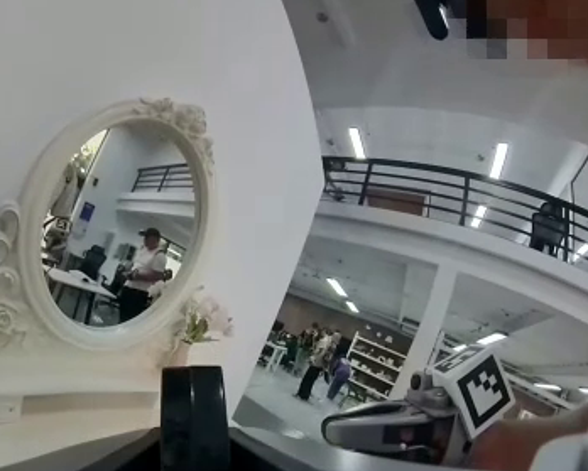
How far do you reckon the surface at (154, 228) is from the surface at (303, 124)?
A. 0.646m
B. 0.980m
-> B. 0.980m
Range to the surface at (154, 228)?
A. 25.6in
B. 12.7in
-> A. 25.6in
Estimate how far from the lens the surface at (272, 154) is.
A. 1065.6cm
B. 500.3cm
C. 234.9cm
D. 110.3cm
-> D. 110.3cm
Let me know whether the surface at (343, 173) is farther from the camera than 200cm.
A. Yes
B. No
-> A. Yes
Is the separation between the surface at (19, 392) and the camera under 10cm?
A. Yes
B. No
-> B. No
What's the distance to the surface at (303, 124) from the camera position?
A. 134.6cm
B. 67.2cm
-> A. 134.6cm
